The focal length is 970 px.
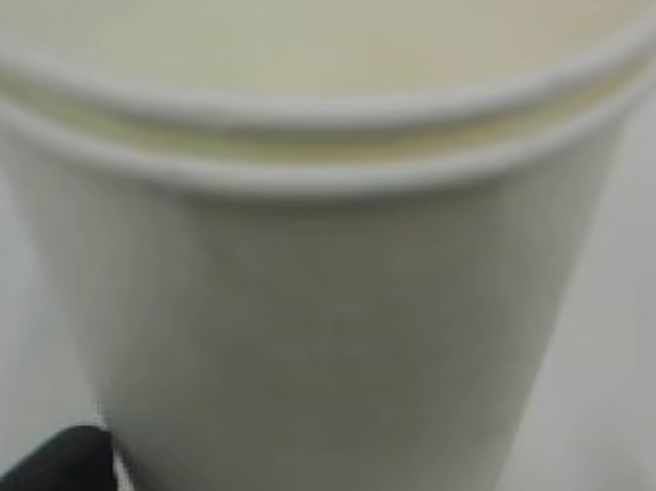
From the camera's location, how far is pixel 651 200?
0.625 feet

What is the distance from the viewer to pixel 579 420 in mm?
150

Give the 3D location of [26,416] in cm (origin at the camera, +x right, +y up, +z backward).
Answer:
(-4.5, -2.6, -15.1)

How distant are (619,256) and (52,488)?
116mm

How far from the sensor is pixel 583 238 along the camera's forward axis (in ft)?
0.594

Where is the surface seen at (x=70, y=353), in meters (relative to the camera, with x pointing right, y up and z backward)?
(-0.041, -0.017, -0.160)

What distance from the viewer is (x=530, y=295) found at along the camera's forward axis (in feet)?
0.545

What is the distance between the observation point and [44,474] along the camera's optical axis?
10.1 centimetres

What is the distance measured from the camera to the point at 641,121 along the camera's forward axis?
21.1cm

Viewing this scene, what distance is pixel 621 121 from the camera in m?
0.209

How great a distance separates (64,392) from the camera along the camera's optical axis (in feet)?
0.507

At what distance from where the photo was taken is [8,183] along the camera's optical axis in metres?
0.190

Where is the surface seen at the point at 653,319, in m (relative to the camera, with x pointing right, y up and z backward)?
(0.056, -0.013, -0.166)
